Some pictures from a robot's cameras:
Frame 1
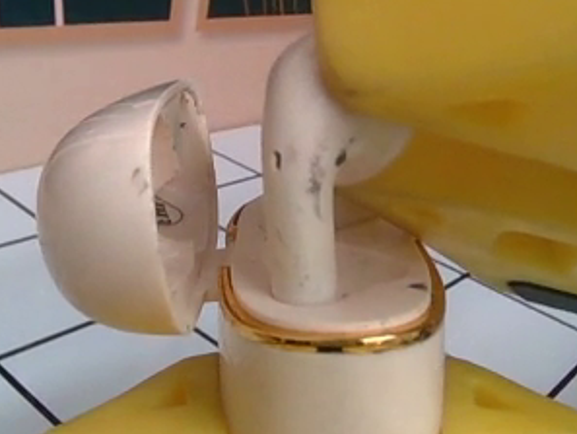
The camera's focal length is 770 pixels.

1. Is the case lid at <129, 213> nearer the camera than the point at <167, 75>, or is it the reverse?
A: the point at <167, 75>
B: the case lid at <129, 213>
B
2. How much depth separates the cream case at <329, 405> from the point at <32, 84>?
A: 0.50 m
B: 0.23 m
A
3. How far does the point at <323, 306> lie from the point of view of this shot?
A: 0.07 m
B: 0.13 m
A
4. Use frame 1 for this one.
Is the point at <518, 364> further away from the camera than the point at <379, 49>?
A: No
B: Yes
B
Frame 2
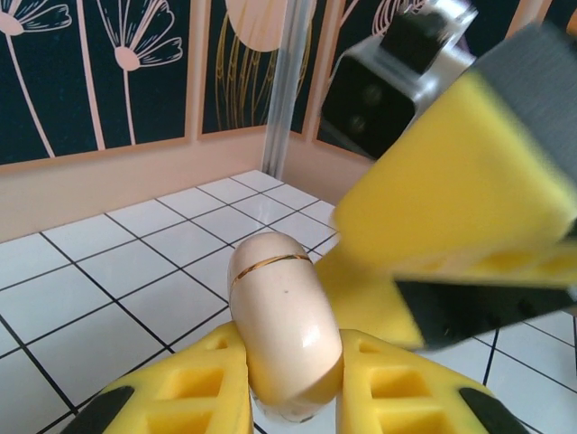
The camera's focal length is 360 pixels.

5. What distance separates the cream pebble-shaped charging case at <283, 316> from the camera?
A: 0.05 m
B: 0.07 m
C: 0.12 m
B
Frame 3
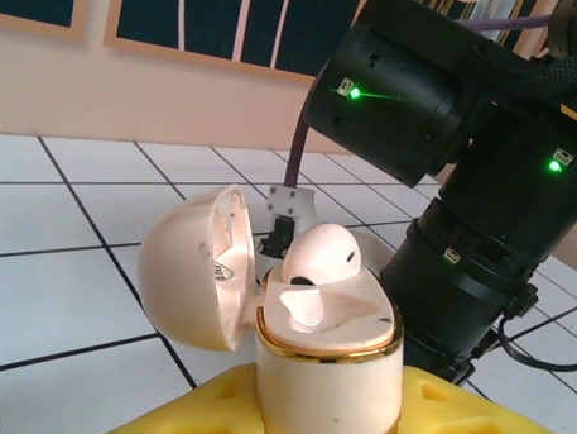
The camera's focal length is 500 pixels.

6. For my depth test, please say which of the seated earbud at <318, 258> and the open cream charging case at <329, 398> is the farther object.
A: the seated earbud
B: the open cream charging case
A
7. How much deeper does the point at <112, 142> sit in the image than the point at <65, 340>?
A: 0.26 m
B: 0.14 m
A
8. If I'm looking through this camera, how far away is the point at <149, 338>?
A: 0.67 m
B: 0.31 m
B
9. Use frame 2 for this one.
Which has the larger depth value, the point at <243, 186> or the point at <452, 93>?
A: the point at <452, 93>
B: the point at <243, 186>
B
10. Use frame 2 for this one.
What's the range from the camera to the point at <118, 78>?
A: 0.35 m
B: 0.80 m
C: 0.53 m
C
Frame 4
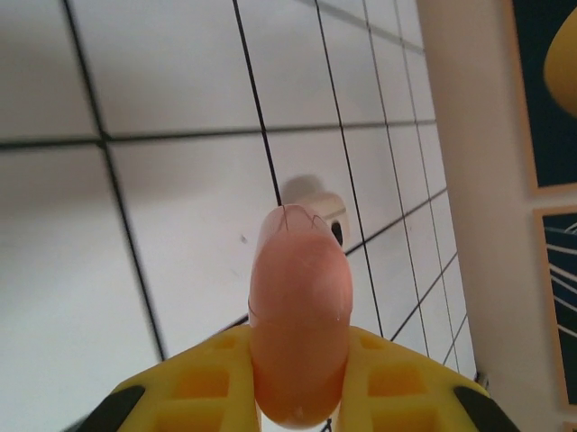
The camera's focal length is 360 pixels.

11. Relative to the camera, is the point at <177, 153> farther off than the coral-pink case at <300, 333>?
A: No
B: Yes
B
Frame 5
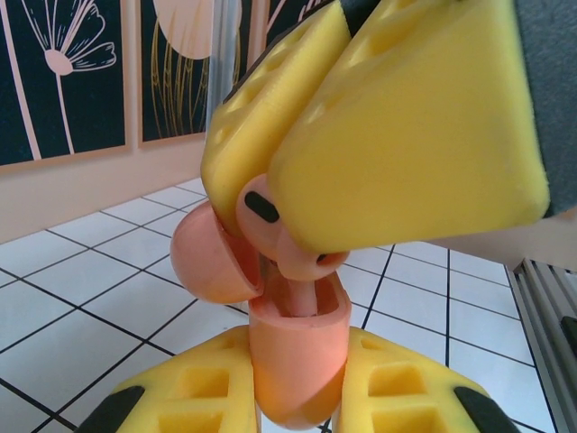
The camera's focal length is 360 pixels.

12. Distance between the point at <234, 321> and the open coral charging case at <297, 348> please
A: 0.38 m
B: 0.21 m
A
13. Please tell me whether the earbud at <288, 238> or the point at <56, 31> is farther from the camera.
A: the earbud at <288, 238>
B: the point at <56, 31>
B
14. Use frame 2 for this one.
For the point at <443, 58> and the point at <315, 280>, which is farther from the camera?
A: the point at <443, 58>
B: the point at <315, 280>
A
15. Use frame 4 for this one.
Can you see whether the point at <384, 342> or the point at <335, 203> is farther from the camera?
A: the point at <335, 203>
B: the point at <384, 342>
A
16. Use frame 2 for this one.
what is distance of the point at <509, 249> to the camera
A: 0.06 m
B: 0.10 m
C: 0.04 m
A
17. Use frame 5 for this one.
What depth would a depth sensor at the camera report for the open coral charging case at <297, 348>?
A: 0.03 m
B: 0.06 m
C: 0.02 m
B
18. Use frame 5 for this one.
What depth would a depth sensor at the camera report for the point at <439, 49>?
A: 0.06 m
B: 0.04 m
B
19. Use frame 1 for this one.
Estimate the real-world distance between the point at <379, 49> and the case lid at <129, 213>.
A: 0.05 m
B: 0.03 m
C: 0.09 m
B
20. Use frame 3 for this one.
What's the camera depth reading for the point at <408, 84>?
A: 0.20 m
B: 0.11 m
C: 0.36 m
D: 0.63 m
A
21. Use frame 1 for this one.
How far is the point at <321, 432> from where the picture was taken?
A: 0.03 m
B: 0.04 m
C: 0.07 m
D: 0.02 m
C
